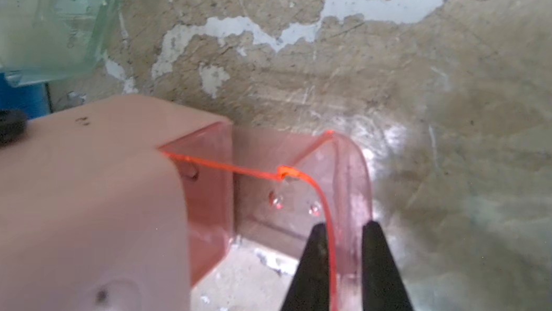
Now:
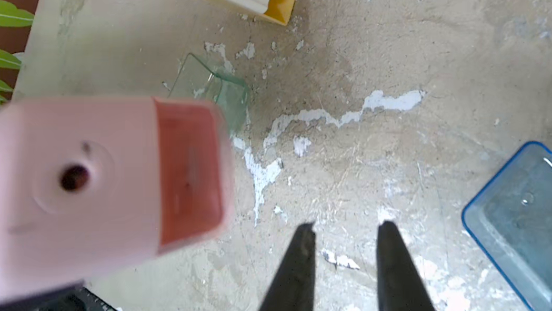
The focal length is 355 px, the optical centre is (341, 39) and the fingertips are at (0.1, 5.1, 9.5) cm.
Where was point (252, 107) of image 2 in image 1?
[128, 11]
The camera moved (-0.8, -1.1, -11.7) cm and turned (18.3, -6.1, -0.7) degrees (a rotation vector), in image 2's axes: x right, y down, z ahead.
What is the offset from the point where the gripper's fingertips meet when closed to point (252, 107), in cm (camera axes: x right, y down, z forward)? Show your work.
In image 1: (128, 11)
Lens distortion: small
Corrected for the turn = (128, 11) rotated by (-18.3, 6.1, 0.7) degrees = (172, 122)
Shift in x = 172 - 252 = -80 px
Pixels from centre = 172 - 341 = -169 px
Depth = (focal length × move right - pixels from centre × move ahead) / shift = (355 × (-0.8) - (-169) × (-11.7)) / (-80) = (-284 - 1977.3) / (-80) = -2261.3 / (-80) = 28.3 cm
Right of the camera ≈ -7.1 cm
Down from the camera ≈ 5.0 cm
Offset = (right, down, depth) - fingertips = (-7.1, 5.0, 28.3) - (0.1, 5.1, 9.5) = (-7.2, -0.1, 18.8) cm
Would closing now pinch that exact spot? no
